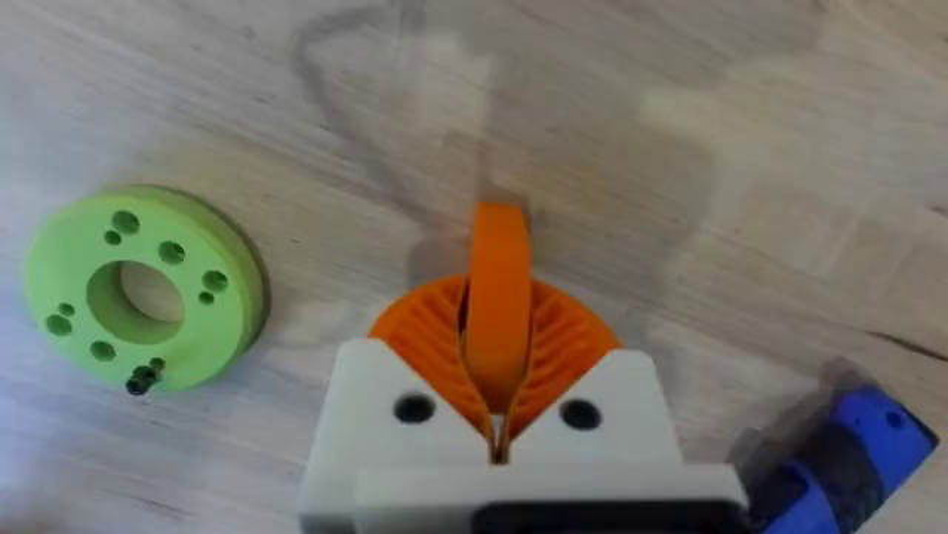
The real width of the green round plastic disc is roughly eighty-six millimetres.
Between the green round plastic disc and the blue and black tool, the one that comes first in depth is the green round plastic disc.
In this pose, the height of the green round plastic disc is twenty millimetres.
